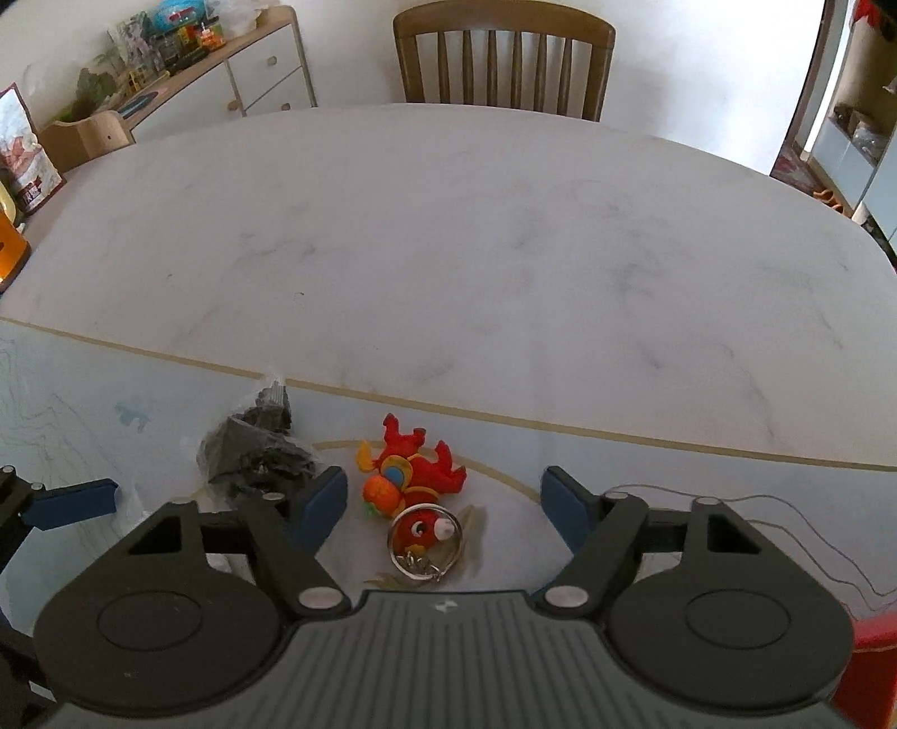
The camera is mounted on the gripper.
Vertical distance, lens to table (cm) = 16.8
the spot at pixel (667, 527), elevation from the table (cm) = 8.2
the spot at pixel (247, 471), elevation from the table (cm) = 2.9
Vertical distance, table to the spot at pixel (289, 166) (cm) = 0.0
